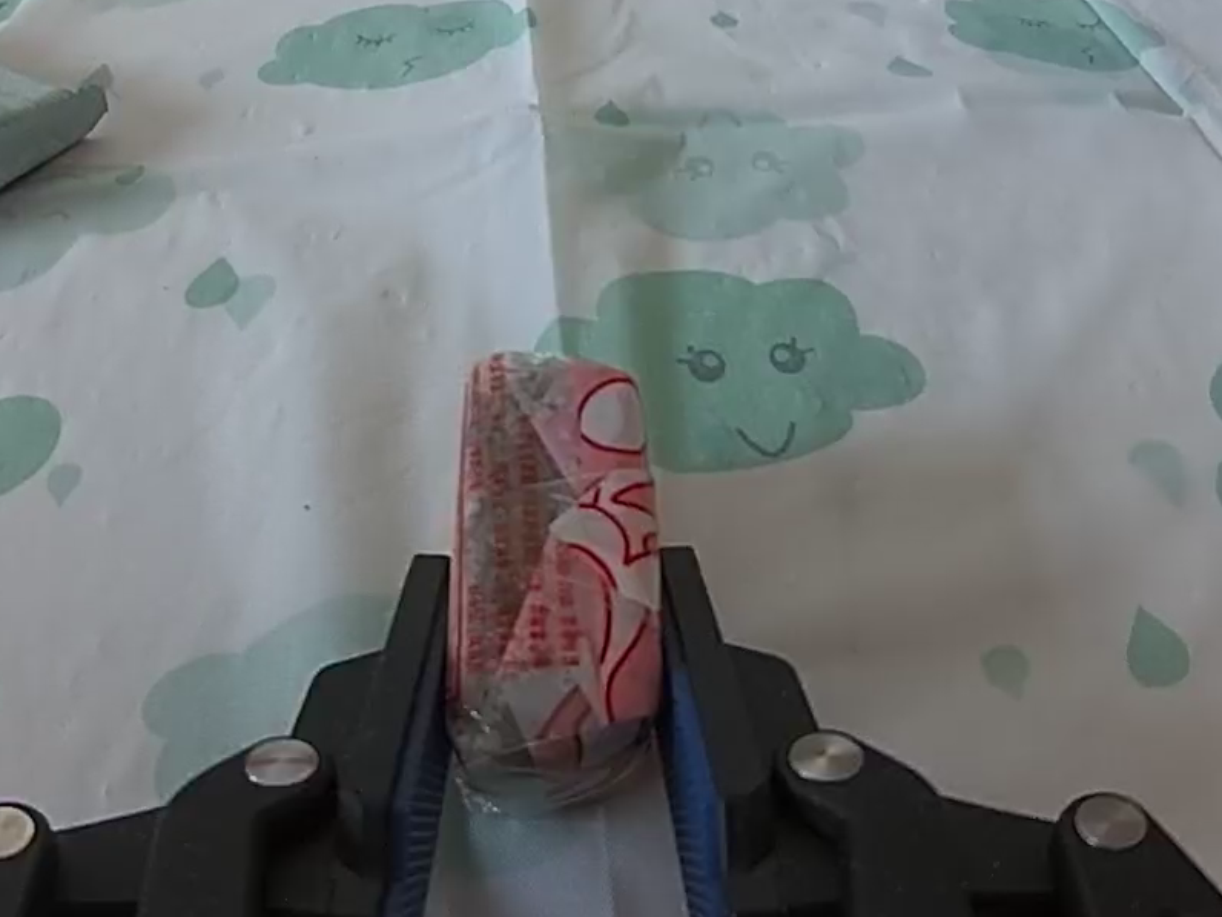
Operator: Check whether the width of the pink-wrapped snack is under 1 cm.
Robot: No
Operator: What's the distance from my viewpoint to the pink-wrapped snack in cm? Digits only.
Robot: 10.2
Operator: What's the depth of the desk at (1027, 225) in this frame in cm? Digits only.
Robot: 17.8
